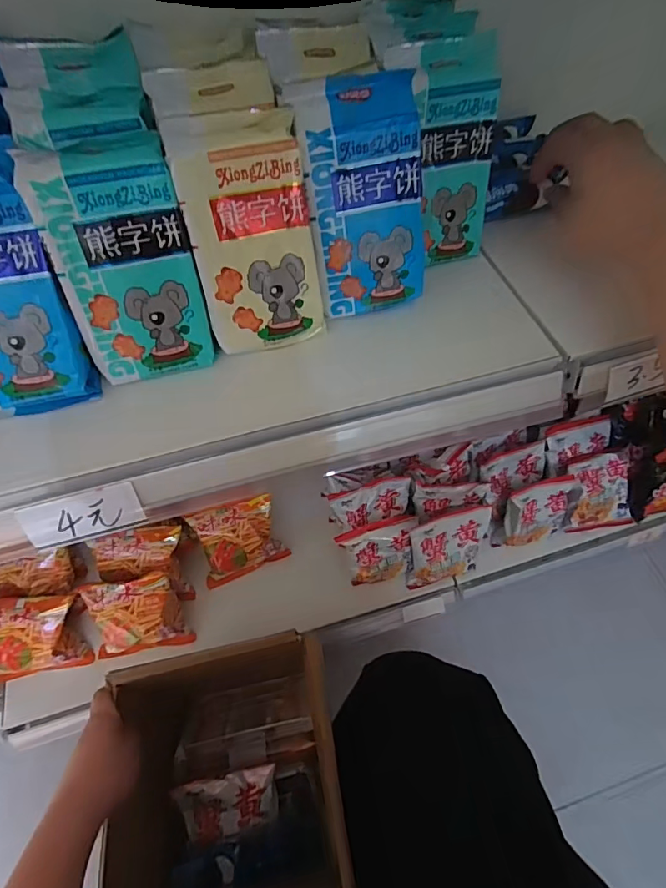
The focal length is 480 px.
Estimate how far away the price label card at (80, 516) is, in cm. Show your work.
Edge pixels: (23, 533), (139, 500)
True span ≈ 8.4 cm
Apparent span = √((139 − 23)² + (533 − 500)²) = 121 px
Distance = focal length × true span / apparent span = 480 × 8.4 / 121 = 33.3 cm
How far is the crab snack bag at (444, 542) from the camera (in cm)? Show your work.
Edge pixels: (408, 588), (490, 506)
True span ≈ 18.4 cm
Apparent span = √((490 − 408)² + (588 − 506)²) = 116 px
Distance = focal length × true span / apparent span = 480 × 18.4 / 116 = 76.1 cm
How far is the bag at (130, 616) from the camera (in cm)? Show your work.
Edge pixels: (89, 617), (181, 601)
True span ≈ 13.9 cm
Apparent span = √((181 − 89)² + (617 − 601)²) = 93 px
Distance = focal length × true span / apparent span = 480 × 13.9 / 93 = 71.7 cm
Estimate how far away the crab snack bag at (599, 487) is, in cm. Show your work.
Edge pixels: (600, 454), (600, 528)
True span ≈ 12.6 cm
Apparent span = 528 − 454 = 74 px
Distance = focal length × true span / apparent span = 480 × 12.6 / 74 = 81.7 cm
